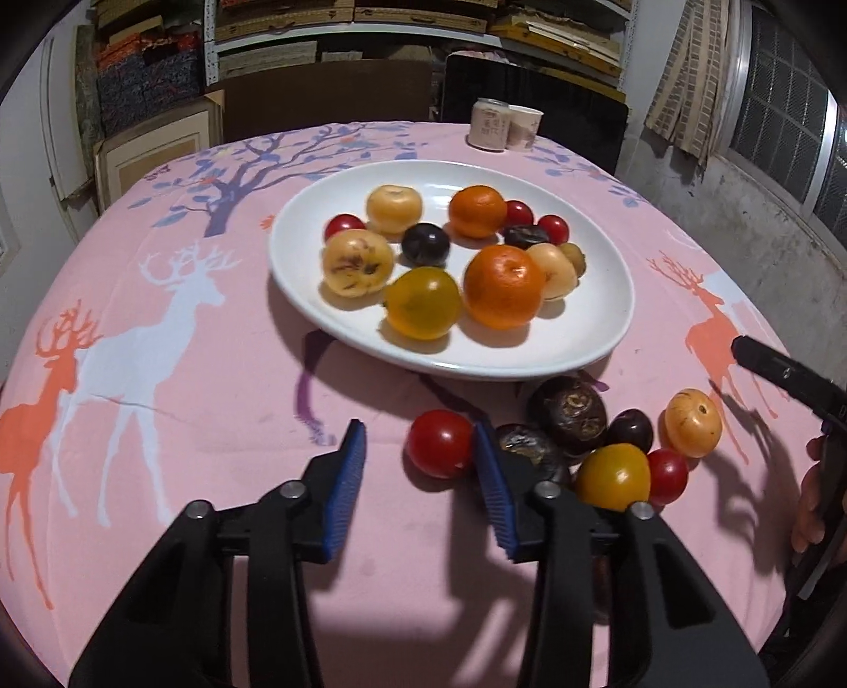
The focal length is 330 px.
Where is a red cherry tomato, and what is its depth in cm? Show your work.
Pixel: (439, 435)
Endpoints: (438, 478), (439, 409)
Apparent size = √((439 − 438)² + (478 − 409)²) = 69 px
Physical size ≈ 2.8 cm
Depth = focal length × physical size ÷ apparent size = 330 × 2.8 ÷ 69 = 13.4 cm
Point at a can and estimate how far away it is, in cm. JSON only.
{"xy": [492, 115], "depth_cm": 41.7}
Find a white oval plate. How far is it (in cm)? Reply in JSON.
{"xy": [569, 337], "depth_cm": 18.7}
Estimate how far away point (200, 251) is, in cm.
22.4
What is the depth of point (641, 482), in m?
0.104
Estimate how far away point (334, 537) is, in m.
0.068
